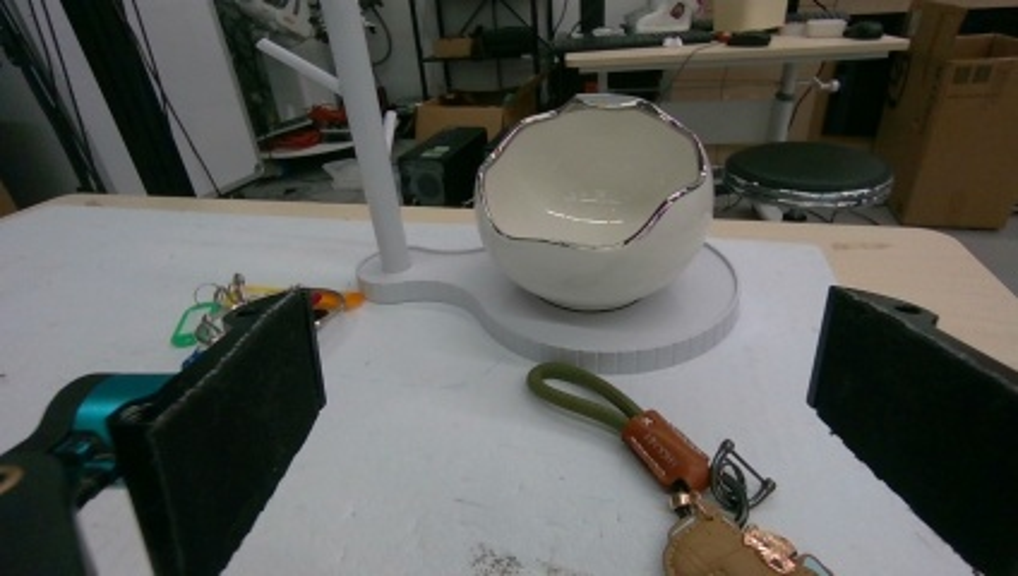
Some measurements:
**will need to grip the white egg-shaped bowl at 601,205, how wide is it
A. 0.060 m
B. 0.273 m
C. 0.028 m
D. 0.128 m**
D.

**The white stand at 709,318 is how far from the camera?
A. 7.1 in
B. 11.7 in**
B.

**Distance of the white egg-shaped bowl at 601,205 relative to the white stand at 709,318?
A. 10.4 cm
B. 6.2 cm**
A.

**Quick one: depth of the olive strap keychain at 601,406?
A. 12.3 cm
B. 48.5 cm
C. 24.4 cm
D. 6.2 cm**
C.

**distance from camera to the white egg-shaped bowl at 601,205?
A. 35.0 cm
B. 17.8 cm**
A.

